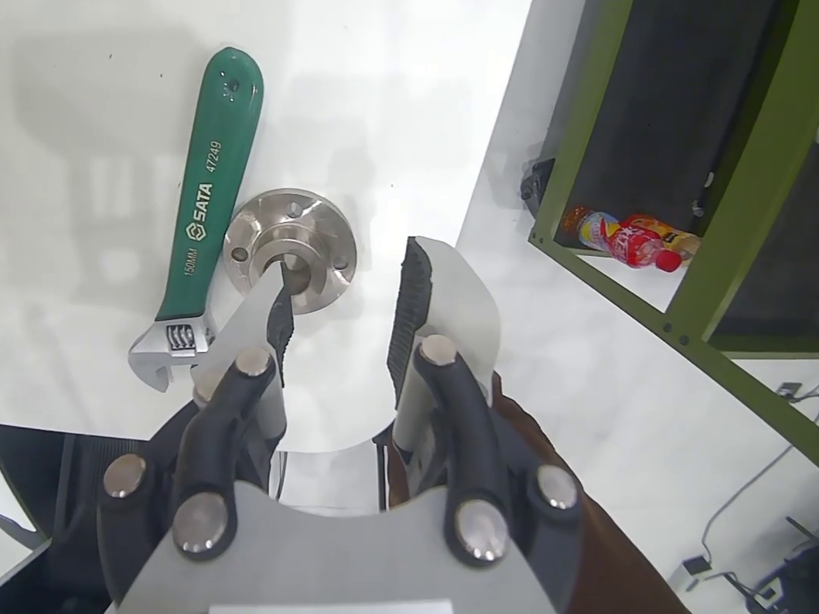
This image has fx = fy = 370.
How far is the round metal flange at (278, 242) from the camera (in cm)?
15.3
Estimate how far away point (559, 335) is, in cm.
100.9
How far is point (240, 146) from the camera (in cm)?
13.8
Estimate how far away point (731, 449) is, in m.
1.306
